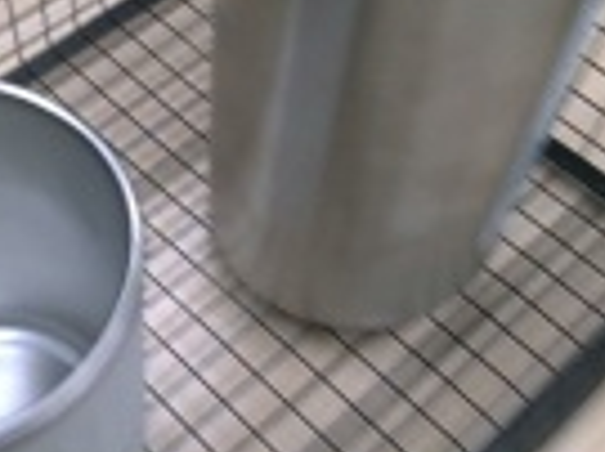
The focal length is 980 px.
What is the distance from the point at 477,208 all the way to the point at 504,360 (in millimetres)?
71

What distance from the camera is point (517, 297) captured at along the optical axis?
0.313m

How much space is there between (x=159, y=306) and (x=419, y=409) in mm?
82

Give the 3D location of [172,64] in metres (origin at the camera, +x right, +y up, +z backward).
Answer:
(-0.048, 0.058, -0.351)

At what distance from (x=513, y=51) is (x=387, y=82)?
0.081ft

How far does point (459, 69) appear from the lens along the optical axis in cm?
20.4

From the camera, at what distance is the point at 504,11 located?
19.4 centimetres

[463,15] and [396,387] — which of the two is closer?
[463,15]

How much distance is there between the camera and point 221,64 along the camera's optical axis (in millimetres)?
239

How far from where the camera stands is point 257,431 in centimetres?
27.9

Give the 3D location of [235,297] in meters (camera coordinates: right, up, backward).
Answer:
(-0.022, -0.022, -0.302)

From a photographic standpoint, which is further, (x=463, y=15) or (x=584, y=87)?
(x=584, y=87)

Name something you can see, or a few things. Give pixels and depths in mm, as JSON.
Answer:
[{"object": "tumbler", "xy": [401, 24], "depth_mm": 194}]

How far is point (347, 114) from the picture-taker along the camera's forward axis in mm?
216

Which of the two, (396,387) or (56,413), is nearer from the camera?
(56,413)

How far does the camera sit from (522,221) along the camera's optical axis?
0.330m

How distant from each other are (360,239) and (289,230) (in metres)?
0.019

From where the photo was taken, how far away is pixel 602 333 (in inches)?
12.15
